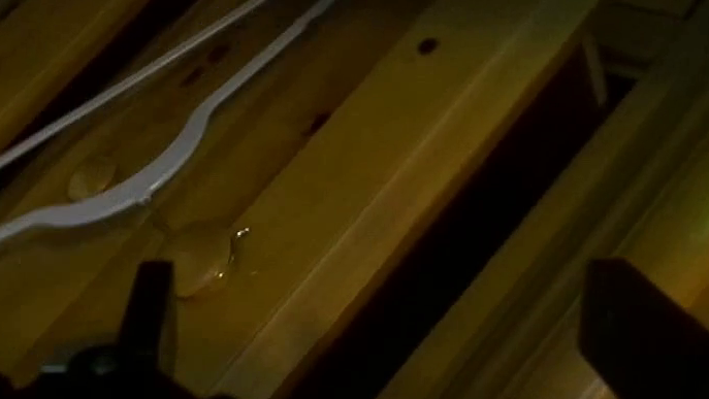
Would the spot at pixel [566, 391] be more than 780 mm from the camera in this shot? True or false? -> False.
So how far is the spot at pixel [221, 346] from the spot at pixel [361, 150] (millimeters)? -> 126 mm.
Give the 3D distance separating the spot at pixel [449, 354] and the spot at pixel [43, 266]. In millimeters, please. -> 309 mm.
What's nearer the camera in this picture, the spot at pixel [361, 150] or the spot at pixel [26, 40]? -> The spot at pixel [361, 150].
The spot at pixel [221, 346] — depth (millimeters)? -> 362 mm.
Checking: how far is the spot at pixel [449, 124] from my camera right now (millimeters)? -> 397 mm.
